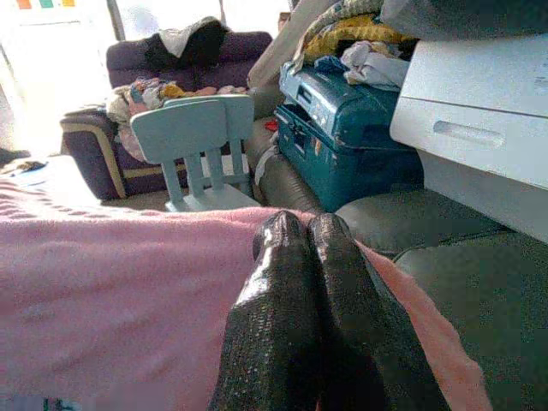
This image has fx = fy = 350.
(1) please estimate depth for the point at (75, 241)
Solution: approx. 12.2 centimeters
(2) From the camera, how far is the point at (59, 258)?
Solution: approx. 11.5 centimeters
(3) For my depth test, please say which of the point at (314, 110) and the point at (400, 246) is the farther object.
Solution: the point at (314, 110)
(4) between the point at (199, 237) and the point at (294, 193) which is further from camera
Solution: the point at (294, 193)
